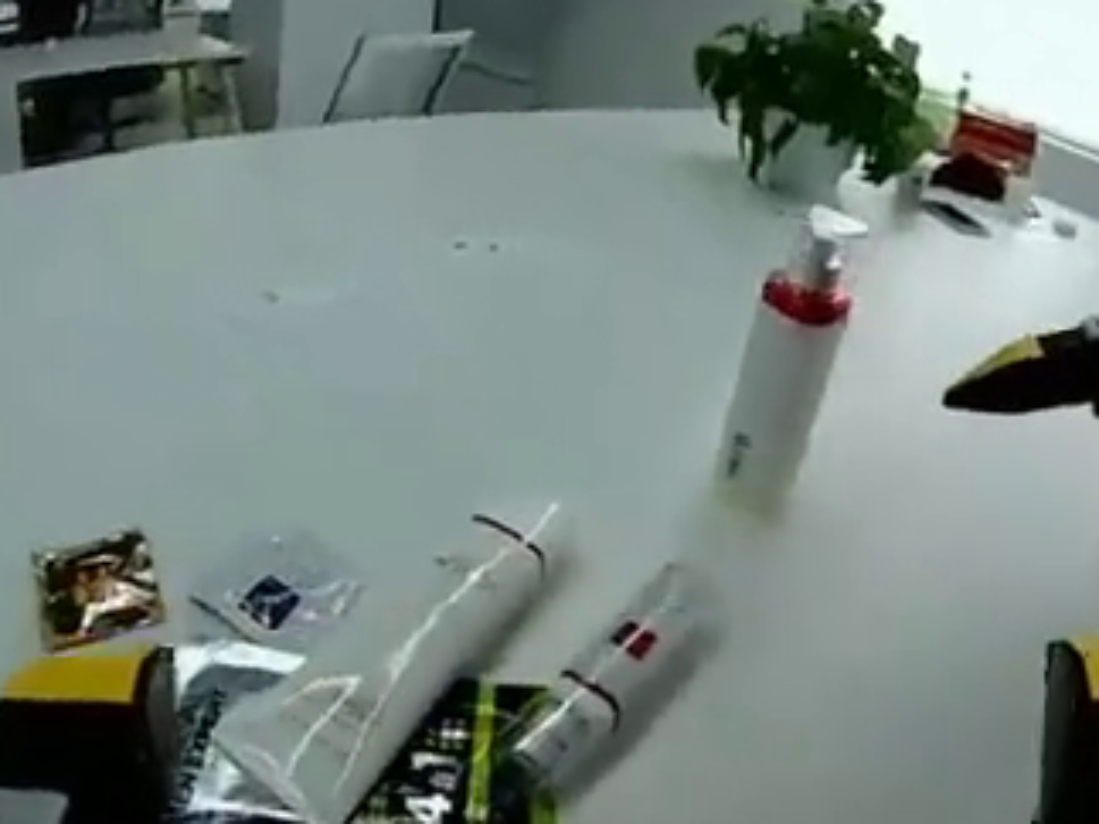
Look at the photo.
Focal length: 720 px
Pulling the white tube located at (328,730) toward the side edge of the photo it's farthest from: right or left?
right

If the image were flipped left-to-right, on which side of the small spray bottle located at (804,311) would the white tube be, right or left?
right

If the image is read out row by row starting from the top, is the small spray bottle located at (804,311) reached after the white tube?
no

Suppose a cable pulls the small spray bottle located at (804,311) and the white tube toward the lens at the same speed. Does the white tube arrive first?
yes

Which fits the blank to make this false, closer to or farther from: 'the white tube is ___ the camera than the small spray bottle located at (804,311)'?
farther from

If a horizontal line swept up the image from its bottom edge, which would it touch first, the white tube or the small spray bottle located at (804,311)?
the white tube

